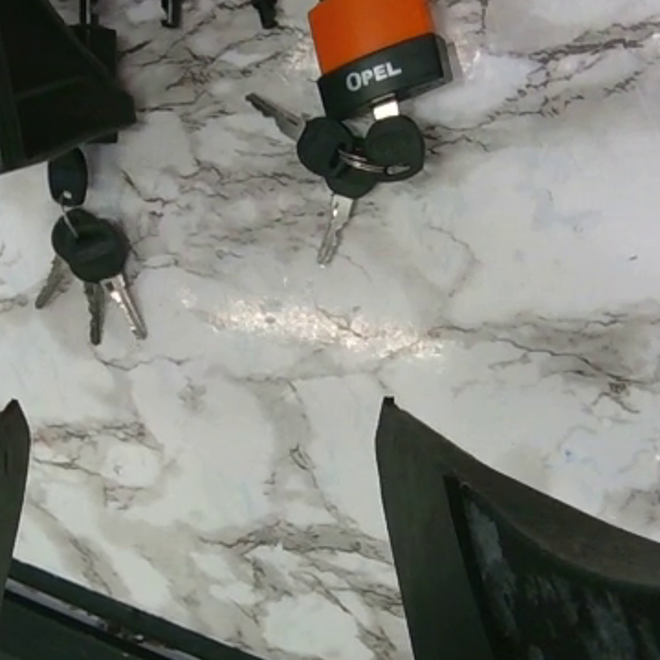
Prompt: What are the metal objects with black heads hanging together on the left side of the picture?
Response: They are keys on a ring.

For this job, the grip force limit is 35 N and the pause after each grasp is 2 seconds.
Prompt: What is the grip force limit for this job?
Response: 35 N

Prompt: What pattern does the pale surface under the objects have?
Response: Marble-like veins

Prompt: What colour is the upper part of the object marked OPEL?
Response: The upper part is orange.

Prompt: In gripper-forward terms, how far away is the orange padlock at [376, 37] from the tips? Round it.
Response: 16 centimeters

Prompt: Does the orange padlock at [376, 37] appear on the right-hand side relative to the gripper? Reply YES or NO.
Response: YES

